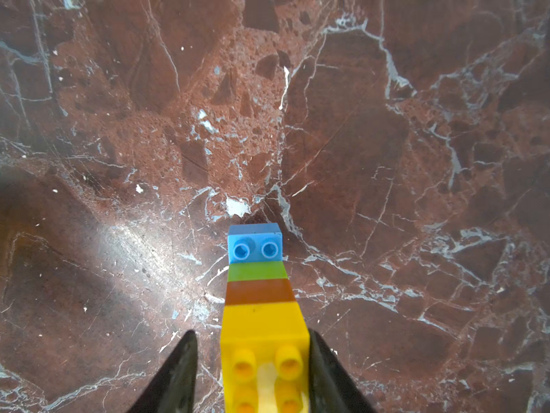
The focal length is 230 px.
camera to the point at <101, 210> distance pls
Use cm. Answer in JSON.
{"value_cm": 17.1}

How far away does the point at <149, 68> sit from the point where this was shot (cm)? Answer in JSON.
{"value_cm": 15.6}

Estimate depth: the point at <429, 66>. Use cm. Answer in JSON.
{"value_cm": 18.5}

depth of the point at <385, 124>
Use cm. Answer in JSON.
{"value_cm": 18.9}

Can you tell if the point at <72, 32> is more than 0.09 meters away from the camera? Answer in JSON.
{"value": true}

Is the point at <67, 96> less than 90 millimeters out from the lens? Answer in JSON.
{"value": false}

